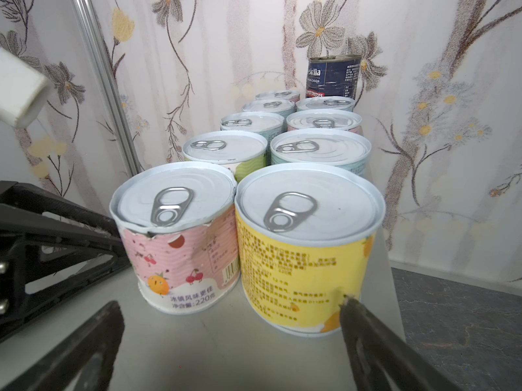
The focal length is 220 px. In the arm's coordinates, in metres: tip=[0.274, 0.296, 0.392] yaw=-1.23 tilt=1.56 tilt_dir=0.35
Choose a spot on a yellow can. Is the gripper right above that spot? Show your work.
Yellow can: pixel (311, 210)
Spot straight below the gripper: (238, 362)
Error right in the image ≈ 0.044 m
Error up in the image ≈ 0.031 m
Image right, in the arm's axes = (cos(yaw), sin(yaw)) = (cos(-1.23), sin(-1.23)) = (0.334, -0.942)
Image up, in the arm's axes = (-sin(yaw), cos(yaw)) = (0.942, 0.334)
Move = error right × image right + error up × image up = 0.044 × (0.334, -0.942) + 0.031 × (0.942, 0.334) = (0.044, -0.031) m
Target = tip + move = (0.274, 0.296) + (0.044, -0.031) = (0.318, 0.265) m
Length of the move = √(0.044² + (-0.031)²) = 0.054 m
Lined up (within 0.02 m)? 0.054 ≥ 0.02, so no
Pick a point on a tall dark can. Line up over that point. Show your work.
Tall dark can: pixel (332, 71)
Spot straight below the gripper: (238, 362)
Error right in the image ≈ 0.151 m
Error up in the image ≈ 0.280 m
Image right, in the arm's axes = (cos(yaw), sin(yaw)) = (cos(-1.23), sin(-1.23)) = (0.334, -0.942)
Image up, in the arm's axes = (-sin(yaw), cos(yaw)) = (0.942, 0.334)
Move = error right × image right + error up × image up = 0.151 × (0.334, -0.942) + 0.280 × (0.942, 0.334) = (0.314, -0.049) m
Target = tip + move = (0.274, 0.296) + (0.314, -0.049) = (0.588, 0.247) m
Length of the move = √(0.314² + (-0.049)²) = 0.318 m
Lined up before moving (within 0.02 m)? 0.318 ≥ 0.02, so no
